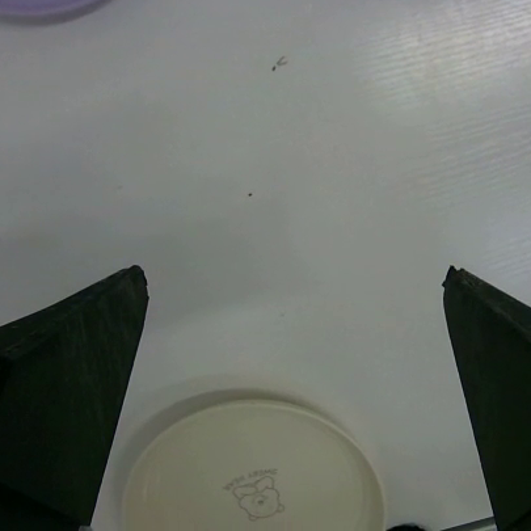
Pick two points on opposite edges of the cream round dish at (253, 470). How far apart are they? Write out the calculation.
Physical span ~ 18.3 cm
Edge pixels: (133, 464), (369, 464)
Span in pixels = 369 - 133 = 236 px
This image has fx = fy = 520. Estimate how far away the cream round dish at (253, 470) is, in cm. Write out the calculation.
Depth = focal length * physical span / span in pixels = 520 * 18.3 / 236 = 40.3 cm
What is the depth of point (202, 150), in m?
0.34
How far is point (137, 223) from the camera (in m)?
0.35
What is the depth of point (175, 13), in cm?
32.0
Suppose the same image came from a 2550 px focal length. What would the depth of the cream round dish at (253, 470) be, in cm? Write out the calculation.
Depth = focal length * physical span / span in pixels = 2550 * 18.3 / 236 = 197.7 cm
